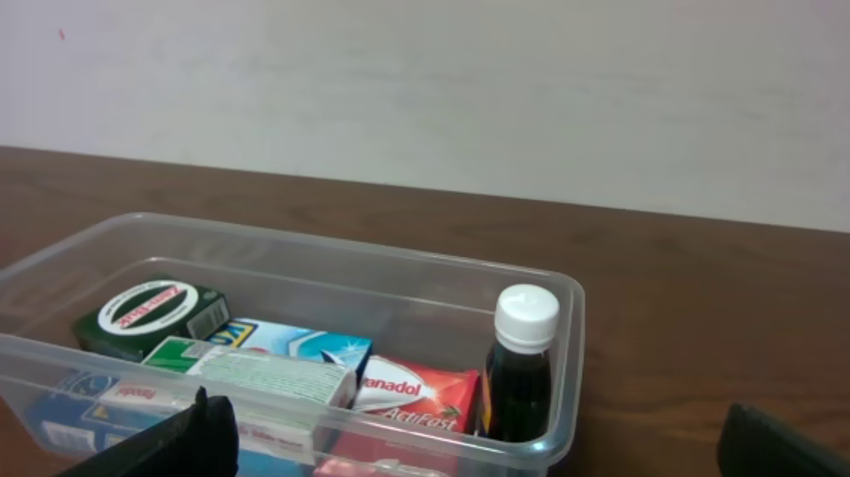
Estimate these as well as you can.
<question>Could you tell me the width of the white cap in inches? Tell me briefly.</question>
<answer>1 inch</answer>
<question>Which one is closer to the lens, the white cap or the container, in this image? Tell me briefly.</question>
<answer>It's the white cap.</answer>
